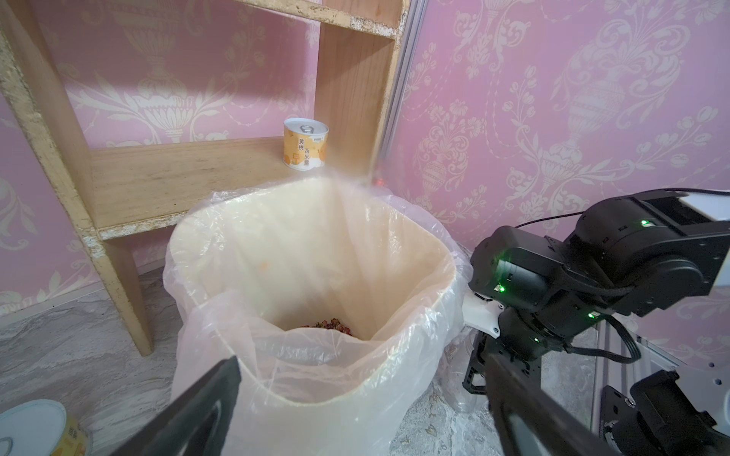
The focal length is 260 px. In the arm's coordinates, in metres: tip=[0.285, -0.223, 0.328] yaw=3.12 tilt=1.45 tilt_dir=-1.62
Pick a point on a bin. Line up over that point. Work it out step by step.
Bin: at (299, 244)
Going straight down, the gripper lands at: (337, 441)
Offset right in the picture ≈ -0.059 m
Offset up in the picture ≈ 0.219 m
Picture right, in the arm's axes = (cos(yaw), sin(yaw)) = (cos(3.12), sin(3.12)) = (-1.000, 0.022)
Picture up, in the arm's axes = (-sin(yaw), cos(yaw)) = (-0.022, -1.000)
Move = offset right · picture right + offset up · picture up = -0.059 · (-1.000, 0.022) + 0.219 · (-0.022, -1.000) = (0.054, -0.220) m
New position = tip + move = (0.285, -0.223) + (0.054, -0.220) = (0.339, -0.443) m
Distance to move = √(0.054² + (-0.220)²) = 0.227 m
Lined up to begin with (within 0.02 m)? 0.227 ≥ 0.02, so no
